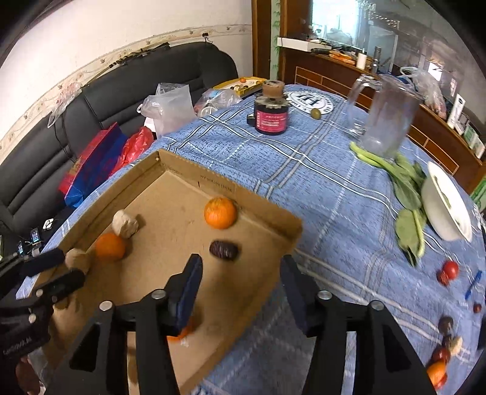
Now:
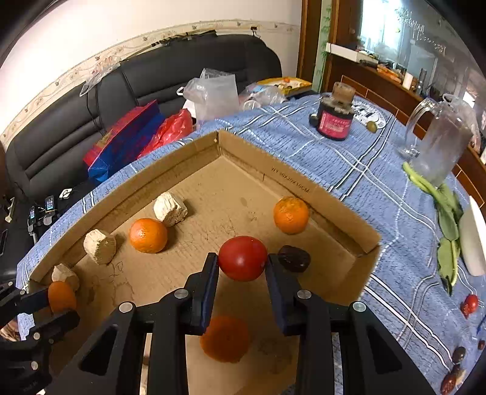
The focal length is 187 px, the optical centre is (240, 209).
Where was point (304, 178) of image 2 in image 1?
[225, 180]
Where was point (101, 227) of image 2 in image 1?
[77, 247]
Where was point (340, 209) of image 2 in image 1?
[259, 202]
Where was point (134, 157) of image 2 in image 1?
[104, 180]
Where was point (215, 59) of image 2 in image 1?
[170, 71]
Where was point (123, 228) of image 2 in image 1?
[93, 246]
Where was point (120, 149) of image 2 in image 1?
[90, 174]
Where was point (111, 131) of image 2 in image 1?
[80, 158]
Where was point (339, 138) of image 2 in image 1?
[276, 132]
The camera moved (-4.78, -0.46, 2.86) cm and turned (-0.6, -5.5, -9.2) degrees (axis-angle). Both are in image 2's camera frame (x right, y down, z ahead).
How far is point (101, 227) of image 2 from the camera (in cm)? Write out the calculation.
In image 1: (77, 247)
Lens distortion: too large to triangulate
Depth: about 15.5 cm
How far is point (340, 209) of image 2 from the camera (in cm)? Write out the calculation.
In image 1: (259, 202)
Lens distortion: too large to triangulate
Depth: about 13.6 cm
